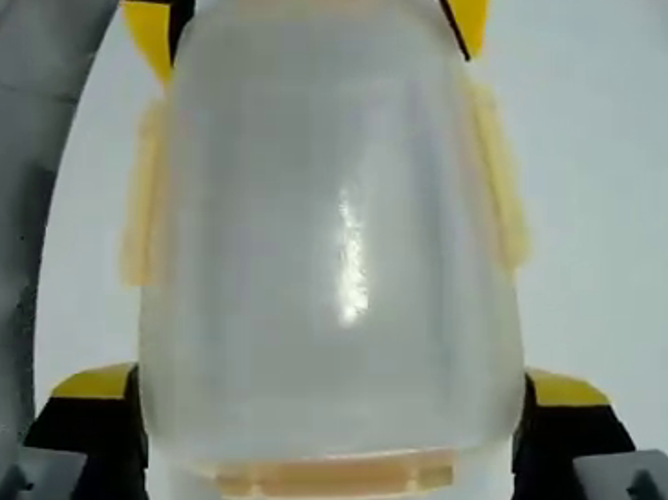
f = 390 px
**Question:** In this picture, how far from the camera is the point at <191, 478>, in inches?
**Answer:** 6 in

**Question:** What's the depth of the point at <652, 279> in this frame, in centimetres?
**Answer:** 17 cm

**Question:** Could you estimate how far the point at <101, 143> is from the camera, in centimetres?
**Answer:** 19 cm

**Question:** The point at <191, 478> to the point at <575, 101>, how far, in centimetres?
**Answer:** 30 cm

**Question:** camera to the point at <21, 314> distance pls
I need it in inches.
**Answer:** 7 in

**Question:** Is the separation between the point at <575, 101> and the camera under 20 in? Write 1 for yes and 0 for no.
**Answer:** 1

